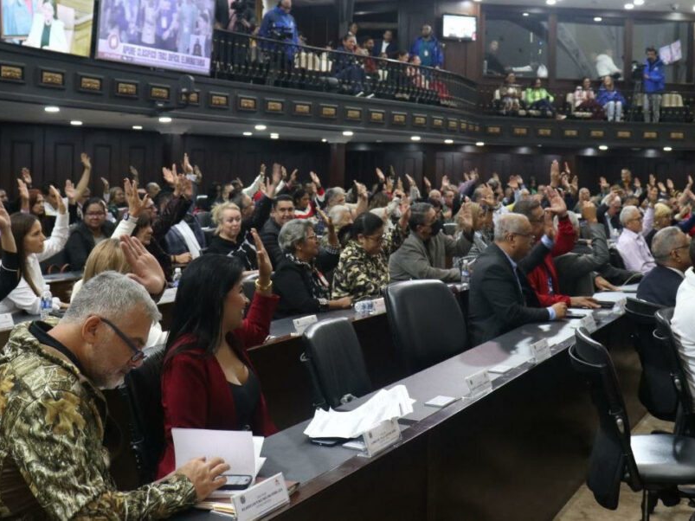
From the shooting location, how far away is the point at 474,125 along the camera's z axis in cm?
1870

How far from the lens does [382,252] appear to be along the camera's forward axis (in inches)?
241

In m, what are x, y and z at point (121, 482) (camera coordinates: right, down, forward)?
(-0.98, 0.96, 3.66)

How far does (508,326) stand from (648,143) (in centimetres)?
1623

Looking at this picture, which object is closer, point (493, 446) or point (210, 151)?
point (493, 446)

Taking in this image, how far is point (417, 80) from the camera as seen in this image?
55.1 feet

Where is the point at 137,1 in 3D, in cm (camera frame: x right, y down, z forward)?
(-268, -331, 1078)

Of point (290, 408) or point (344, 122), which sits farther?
point (344, 122)

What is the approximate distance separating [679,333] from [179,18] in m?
9.19

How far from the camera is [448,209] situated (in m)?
11.8

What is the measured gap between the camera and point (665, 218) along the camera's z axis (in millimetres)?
8544

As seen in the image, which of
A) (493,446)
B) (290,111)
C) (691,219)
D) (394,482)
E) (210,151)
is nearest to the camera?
(394,482)

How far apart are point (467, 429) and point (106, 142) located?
566 inches

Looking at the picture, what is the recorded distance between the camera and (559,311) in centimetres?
494

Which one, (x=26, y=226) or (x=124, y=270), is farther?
(x=26, y=226)

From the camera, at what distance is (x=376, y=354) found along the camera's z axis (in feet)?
17.7

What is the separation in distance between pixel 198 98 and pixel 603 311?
8368 mm

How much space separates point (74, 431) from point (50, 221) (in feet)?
33.8

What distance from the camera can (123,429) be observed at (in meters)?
3.65

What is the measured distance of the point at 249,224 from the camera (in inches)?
275

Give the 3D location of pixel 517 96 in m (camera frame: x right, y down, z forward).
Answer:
(3.97, -3.84, 19.60)

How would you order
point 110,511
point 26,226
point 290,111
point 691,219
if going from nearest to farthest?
point 110,511
point 26,226
point 691,219
point 290,111

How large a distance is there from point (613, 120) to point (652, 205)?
9186 millimetres
